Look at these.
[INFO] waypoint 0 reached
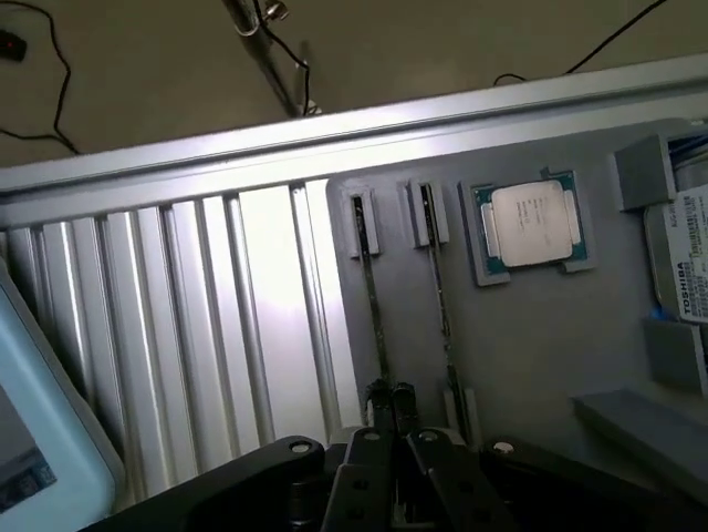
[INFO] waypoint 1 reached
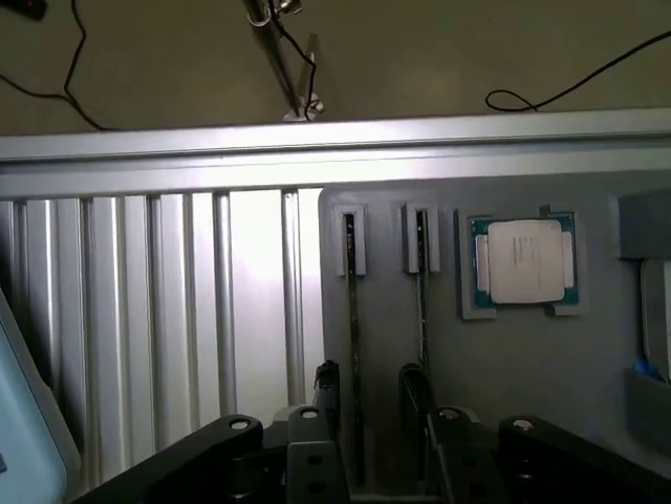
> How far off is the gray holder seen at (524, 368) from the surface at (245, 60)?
I'd say 110.8 centimeters.
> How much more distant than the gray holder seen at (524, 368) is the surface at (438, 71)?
Around 85.5 centimeters deeper.
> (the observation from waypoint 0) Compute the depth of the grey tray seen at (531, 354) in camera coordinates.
The depth is 23.7 centimeters.
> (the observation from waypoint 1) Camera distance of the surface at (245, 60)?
The depth is 109.7 centimeters.
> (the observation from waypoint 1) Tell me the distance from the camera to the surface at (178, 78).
Roughly 110.0 centimeters from the viewpoint.
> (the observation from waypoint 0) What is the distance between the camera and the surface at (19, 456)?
21.8 centimeters from the camera.
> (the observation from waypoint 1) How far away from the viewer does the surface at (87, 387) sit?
Approximately 23.7 centimeters.
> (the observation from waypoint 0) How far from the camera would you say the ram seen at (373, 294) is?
I'd estimate 23.2 centimeters.
